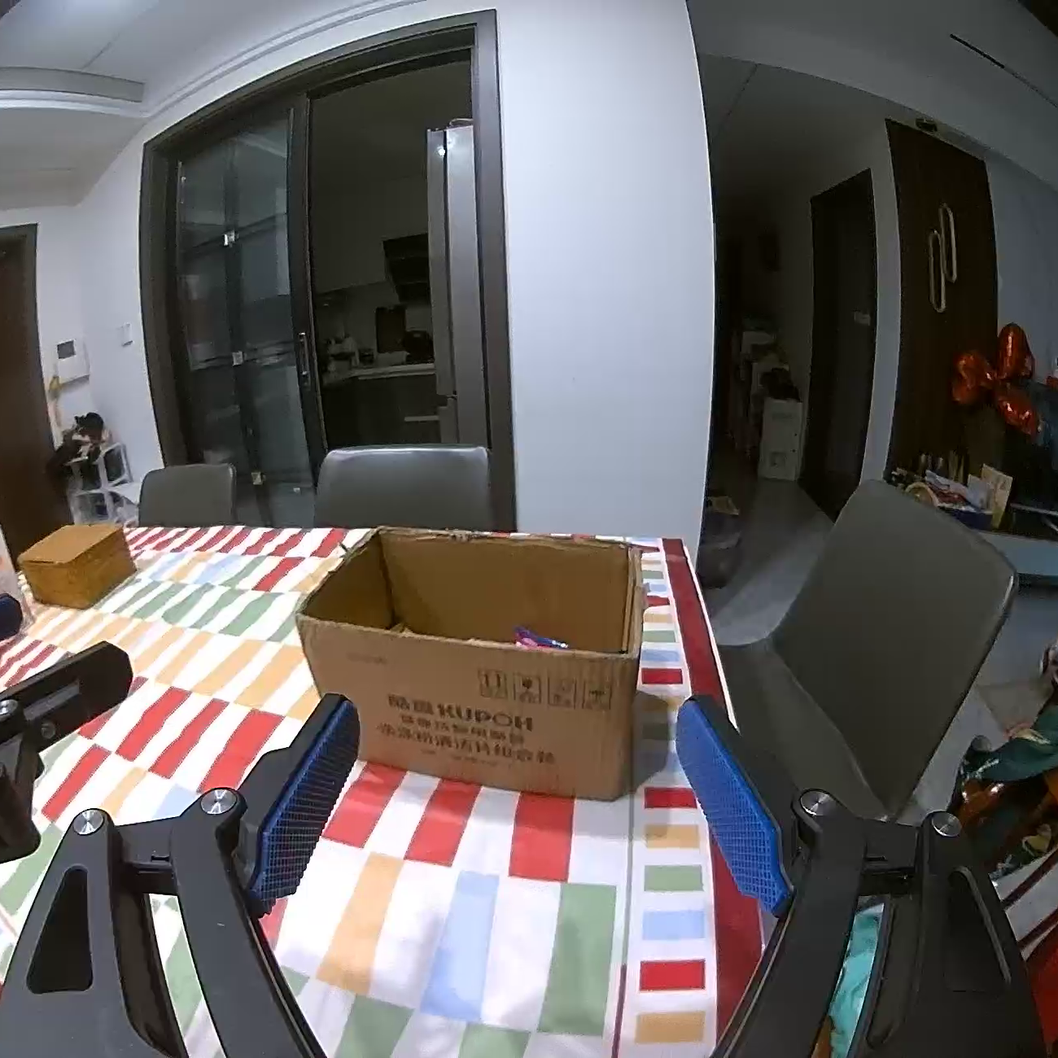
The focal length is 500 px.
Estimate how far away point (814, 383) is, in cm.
280.2
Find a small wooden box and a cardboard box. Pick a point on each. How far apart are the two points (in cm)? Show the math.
Small wooden box: at (105, 563), depth ≈ 65.5 cm
Cardboard box: at (377, 615), depth ≈ 44.9 cm
Offset across the image ≈ 58.9 cm
Depth offset = 65.5 - 44.9 = 20.6 cm
Distance = sqrt(offset across the image^2 + depth offset^2) = sqrt(58.9^2 + 20.6^2) = 62.4 cm
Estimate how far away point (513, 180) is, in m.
1.126
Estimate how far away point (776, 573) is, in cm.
210.4
